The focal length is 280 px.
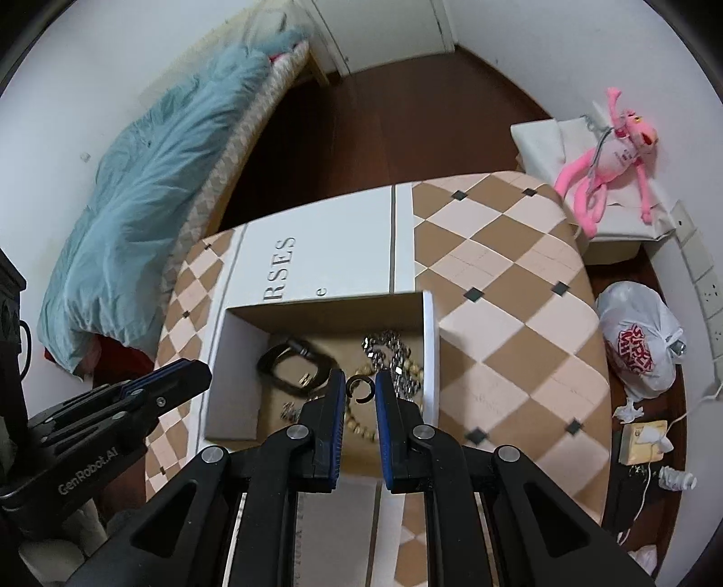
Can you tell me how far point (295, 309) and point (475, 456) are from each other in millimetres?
177

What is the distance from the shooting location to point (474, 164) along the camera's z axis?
2.840 feet

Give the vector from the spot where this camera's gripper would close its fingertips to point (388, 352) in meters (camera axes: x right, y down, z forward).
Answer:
(0.024, 0.002, 0.106)

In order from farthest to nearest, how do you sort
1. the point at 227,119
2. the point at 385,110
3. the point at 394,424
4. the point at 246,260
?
1. the point at 385,110
2. the point at 227,119
3. the point at 246,260
4. the point at 394,424

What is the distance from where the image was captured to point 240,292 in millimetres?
335

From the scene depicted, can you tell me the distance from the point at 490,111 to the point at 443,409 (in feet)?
4.47

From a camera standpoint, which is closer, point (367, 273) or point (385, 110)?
point (367, 273)

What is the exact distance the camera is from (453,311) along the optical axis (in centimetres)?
23.4

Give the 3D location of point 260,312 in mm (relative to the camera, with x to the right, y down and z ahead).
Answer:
(-85, 5, 232)

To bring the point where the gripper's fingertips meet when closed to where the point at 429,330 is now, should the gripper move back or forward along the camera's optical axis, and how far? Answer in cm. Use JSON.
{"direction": "forward", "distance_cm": 3.2}

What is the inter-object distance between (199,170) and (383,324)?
1.912ft

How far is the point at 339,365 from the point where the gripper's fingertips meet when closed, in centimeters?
12.2

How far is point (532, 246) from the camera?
22.7cm

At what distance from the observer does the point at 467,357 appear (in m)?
0.21

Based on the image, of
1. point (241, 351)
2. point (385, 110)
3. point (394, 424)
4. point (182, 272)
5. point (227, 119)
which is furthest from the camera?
point (385, 110)

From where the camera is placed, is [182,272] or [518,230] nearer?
[518,230]

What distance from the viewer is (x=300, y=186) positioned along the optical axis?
112.8 cm

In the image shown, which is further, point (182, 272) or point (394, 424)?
point (182, 272)

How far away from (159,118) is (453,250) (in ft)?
6.65

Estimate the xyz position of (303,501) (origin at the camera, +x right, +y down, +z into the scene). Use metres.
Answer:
(-0.051, 0.179, 0.208)

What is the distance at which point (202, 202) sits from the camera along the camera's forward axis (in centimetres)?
53.2

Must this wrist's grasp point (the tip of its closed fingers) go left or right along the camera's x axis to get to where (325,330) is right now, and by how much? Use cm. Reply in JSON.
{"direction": "left", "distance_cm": 3.2}

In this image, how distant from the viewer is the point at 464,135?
0.94m

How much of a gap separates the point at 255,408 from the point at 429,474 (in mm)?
235

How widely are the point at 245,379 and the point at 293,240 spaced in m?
0.18

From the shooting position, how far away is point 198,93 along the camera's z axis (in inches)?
40.58

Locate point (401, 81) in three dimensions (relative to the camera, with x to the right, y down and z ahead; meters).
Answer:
(0.263, -1.425, 1.316)
